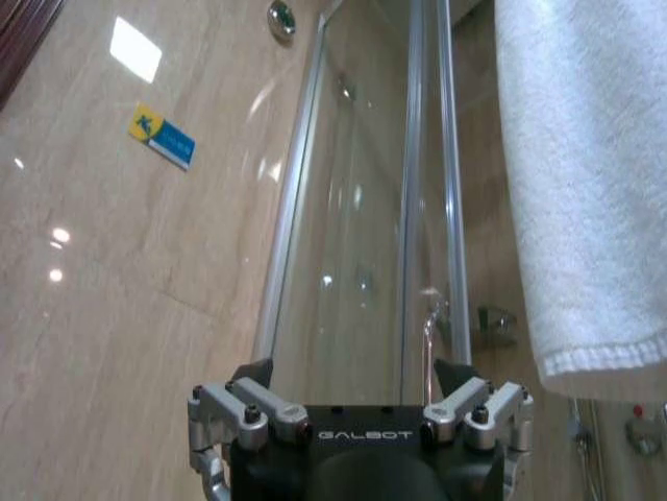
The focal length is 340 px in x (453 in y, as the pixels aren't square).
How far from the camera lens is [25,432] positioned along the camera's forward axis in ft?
1.58

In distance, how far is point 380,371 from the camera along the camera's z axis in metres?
0.49

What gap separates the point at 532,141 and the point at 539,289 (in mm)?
137

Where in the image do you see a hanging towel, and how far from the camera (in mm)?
(583, 177), 336 mm

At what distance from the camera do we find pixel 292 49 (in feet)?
3.33

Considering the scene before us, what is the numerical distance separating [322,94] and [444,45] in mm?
441

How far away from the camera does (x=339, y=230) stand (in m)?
0.71

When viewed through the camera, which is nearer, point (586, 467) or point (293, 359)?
point (293, 359)

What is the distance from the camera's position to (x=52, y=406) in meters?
0.51

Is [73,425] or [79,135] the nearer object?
[73,425]

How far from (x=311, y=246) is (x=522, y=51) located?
1.563 ft

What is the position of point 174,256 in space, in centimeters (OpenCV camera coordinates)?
(-31.4, -0.5, 66.5)

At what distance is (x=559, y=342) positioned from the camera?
30.6 cm

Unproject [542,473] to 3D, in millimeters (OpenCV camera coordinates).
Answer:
(572, 444, 947)

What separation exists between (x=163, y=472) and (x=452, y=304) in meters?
0.51

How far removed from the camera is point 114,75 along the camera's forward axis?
2.167 feet

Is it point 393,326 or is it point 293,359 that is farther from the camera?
point 293,359

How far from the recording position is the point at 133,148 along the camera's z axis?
0.66 metres
